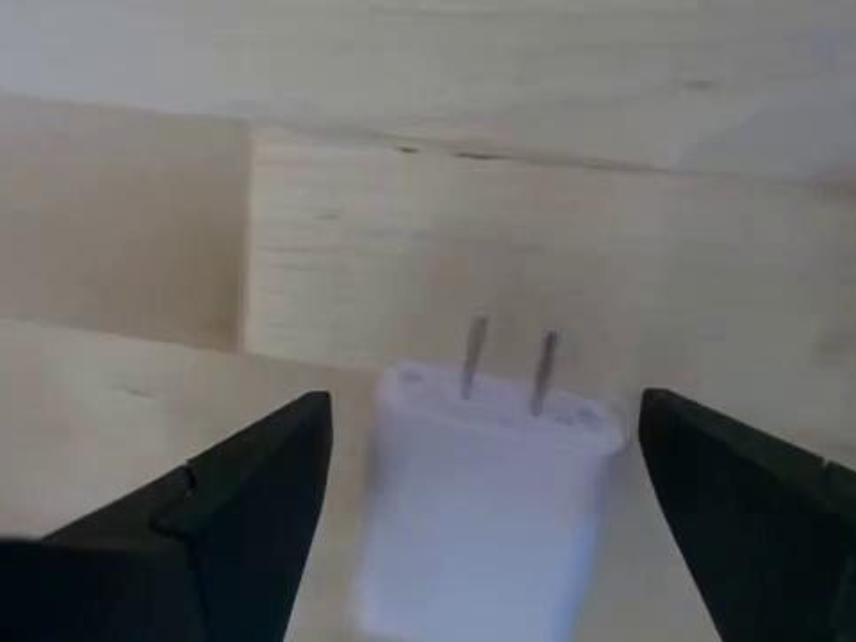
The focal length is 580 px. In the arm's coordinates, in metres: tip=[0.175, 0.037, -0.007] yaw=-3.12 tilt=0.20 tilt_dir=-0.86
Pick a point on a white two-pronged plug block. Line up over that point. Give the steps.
White two-pronged plug block: pixel (484, 482)
Where the gripper would land: (494, 417)
Gap right in the picture ≈ -0.001 m
Gap up in the picture ≈ -0.011 m
Picture right, in the arm's axes = (cos(yaw), sin(yaw)) = (cos(-3.12), sin(-3.12)) = (-1.000, -0.022)
Picture up, in the arm's axes = (-sin(yaw), cos(yaw)) = (0.022, -1.000)
Move = gap right × picture right + gap up × picture up = -0.001 × (-1.000, -0.022) + (-0.011) × (0.022, -1.000) = (0.001, 0.011) m
New position = tip + move = (0.175, 0.037) + (0.001, 0.011) = (0.176, 0.048) m
Distance to move = √(0.001² + 0.011²) = 0.011 m
Lined up to begin with (within 0.02 m)? 0.011 < 0.02, so yes
